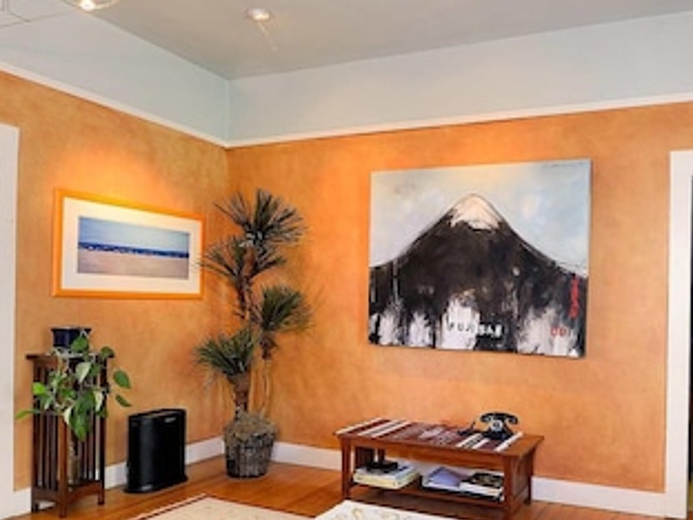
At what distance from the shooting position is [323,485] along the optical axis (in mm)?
4290

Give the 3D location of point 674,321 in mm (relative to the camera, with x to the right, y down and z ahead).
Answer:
(2042, 378, 3444)

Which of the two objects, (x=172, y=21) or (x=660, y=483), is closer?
(x=660, y=483)

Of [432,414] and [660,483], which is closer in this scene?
[660,483]

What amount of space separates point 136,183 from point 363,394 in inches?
88.3

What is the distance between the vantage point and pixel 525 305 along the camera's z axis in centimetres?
391

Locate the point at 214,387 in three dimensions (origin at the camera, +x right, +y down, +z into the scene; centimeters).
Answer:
(-104, 108, 515)

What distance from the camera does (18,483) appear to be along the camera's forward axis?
388 centimetres

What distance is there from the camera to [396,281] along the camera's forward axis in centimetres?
443

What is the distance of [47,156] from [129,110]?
0.70 meters

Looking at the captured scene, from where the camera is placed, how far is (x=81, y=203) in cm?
429

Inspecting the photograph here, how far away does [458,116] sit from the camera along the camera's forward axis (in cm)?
429

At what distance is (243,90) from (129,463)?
3.06 metres

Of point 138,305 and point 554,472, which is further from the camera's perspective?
point 138,305

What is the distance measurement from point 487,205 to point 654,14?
1.56 m

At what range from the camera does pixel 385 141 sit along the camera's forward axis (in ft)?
15.2

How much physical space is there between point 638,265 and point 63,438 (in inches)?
144

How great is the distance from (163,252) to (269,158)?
1131 millimetres

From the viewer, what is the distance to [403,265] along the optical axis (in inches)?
174

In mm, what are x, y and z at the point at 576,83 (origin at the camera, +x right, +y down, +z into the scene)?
(1541, -1161, 3877)

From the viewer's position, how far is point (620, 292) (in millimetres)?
3642
